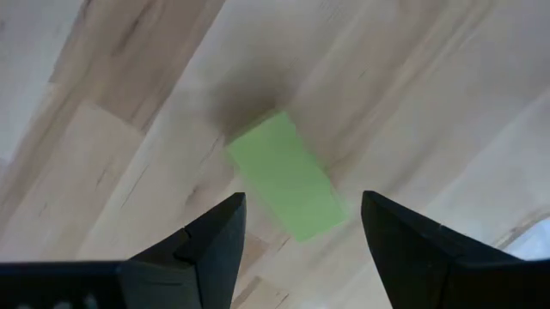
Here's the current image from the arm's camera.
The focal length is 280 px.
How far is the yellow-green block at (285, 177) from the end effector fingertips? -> 0.018 m
